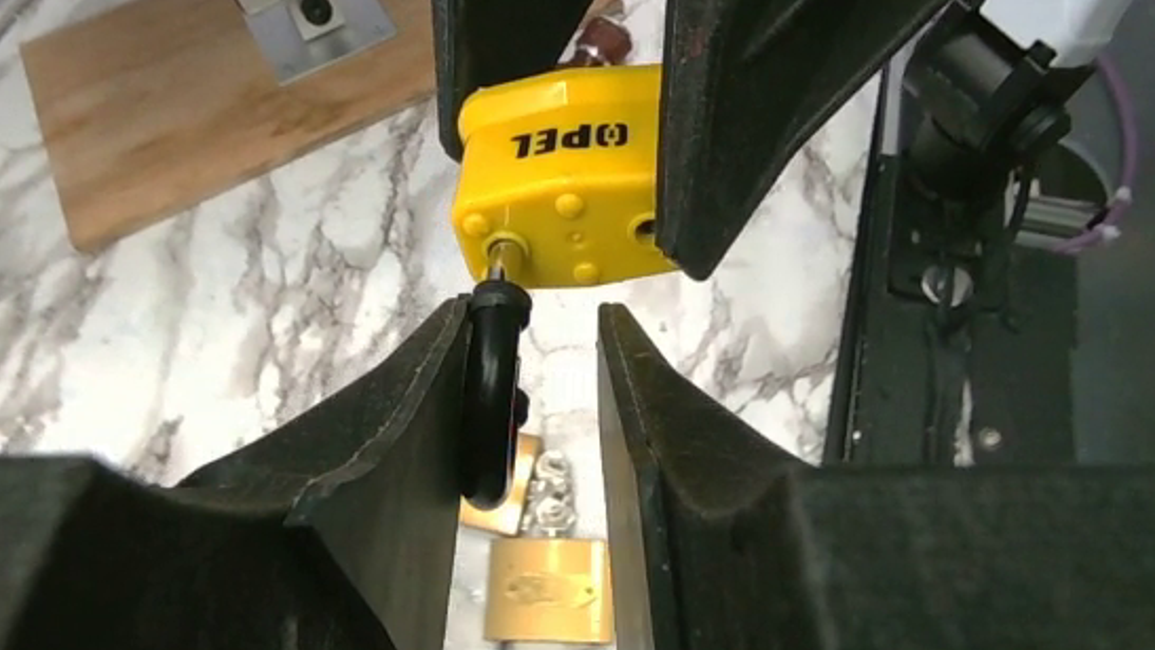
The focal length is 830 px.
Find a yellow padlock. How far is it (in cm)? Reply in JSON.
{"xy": [558, 144], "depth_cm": 14.8}
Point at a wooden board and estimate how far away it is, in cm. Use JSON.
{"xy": [165, 112], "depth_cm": 61.9}
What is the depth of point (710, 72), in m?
0.12
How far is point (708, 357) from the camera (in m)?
0.51
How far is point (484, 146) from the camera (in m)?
0.16
